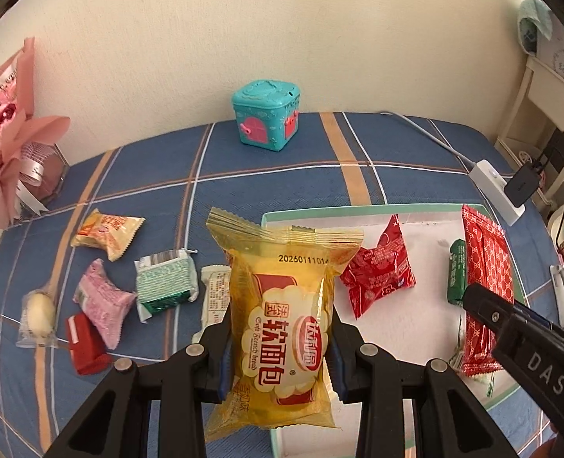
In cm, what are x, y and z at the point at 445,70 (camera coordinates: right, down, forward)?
(31.9, -31.8, 31.0)

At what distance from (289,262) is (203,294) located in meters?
0.16

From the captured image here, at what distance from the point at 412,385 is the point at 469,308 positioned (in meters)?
0.08

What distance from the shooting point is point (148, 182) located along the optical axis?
1.023ft

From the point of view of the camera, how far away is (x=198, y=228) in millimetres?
260

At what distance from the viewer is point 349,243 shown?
0.361 feet

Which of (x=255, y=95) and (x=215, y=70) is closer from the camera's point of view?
(x=255, y=95)

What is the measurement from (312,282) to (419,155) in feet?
1.13

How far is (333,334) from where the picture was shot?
3.42 inches

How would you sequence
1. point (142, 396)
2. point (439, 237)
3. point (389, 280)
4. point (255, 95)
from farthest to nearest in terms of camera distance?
point (255, 95) → point (439, 237) → point (389, 280) → point (142, 396)

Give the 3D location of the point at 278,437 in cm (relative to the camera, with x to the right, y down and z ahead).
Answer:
(-0.2, 16.6, 13.9)

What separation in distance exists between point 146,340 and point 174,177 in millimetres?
221

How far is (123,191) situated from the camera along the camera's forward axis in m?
0.31

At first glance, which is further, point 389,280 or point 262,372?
point 389,280

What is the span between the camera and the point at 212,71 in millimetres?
320

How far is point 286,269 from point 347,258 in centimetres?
3.7

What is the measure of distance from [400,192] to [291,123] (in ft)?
0.57

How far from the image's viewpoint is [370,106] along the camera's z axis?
1.285ft

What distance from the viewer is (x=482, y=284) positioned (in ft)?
0.36

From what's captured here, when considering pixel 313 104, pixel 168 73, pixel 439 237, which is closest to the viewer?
pixel 439 237

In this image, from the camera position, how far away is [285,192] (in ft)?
0.93

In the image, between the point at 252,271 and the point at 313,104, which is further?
the point at 313,104

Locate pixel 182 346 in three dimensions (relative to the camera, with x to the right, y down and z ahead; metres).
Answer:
(-0.092, 0.108, 0.191)
